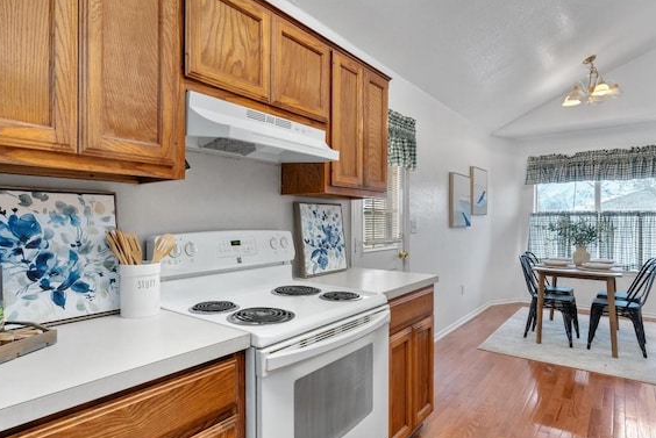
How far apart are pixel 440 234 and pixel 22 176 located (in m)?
3.54

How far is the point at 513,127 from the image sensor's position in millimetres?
5333

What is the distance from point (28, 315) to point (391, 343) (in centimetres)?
142

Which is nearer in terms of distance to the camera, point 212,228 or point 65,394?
point 65,394

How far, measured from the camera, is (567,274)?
148 inches

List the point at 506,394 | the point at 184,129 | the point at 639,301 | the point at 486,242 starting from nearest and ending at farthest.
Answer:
the point at 184,129 < the point at 506,394 < the point at 639,301 < the point at 486,242

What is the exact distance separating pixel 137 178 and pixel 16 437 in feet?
2.99

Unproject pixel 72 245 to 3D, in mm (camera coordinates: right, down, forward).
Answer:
(-863, 90, 1282)

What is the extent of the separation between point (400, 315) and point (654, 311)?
15.9 ft

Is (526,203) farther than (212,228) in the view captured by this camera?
Yes

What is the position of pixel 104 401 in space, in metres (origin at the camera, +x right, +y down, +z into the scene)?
(-0.49, 0.40, 0.83)

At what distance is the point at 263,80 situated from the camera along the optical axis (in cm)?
160

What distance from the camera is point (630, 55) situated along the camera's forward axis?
4.58m

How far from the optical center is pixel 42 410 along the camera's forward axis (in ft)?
2.39

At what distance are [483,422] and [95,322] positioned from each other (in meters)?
2.23

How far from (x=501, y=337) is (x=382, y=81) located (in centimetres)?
298

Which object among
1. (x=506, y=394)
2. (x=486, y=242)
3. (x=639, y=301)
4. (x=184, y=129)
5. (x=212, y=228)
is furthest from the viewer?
(x=486, y=242)

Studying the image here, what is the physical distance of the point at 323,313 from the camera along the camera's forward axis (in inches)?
53.5

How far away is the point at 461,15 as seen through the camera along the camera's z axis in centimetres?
273

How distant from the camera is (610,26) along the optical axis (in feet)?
11.9

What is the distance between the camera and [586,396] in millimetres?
2719

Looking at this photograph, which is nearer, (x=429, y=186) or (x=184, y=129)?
(x=184, y=129)

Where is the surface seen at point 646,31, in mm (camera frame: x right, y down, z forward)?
(3273, -1928, 4052)
